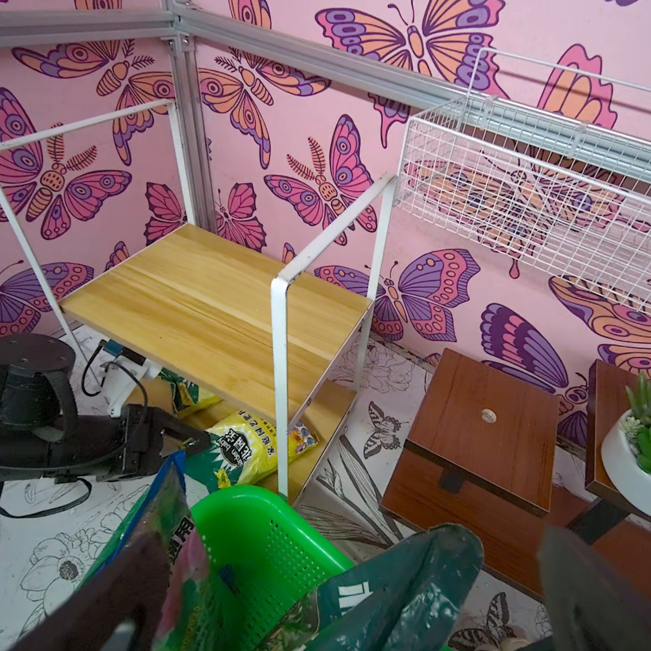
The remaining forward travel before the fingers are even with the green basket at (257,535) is twenty-three centimetres.
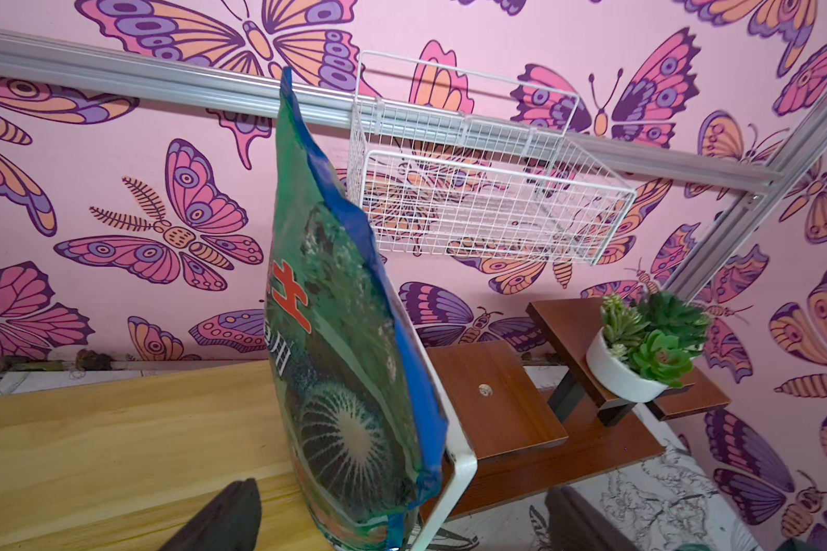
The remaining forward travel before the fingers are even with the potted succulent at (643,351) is twenty-two centimetres.
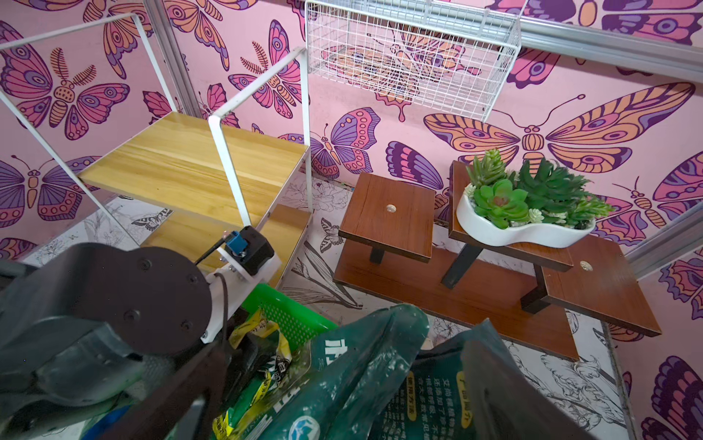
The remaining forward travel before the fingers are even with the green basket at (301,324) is twenty-two centimetres.
